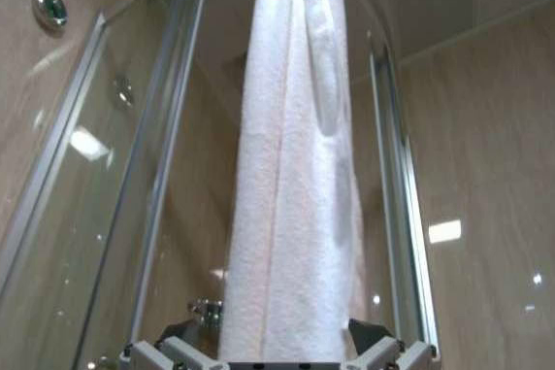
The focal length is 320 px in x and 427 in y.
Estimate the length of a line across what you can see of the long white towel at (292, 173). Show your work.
True span ≈ 16.3 cm
Opposite edges: (238, 168), (355, 179)
Span in pixels = √((355 − 238)² + (179 − 168)²) = 118 px
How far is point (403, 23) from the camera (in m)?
1.358
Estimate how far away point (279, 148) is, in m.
0.474
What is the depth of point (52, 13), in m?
0.917
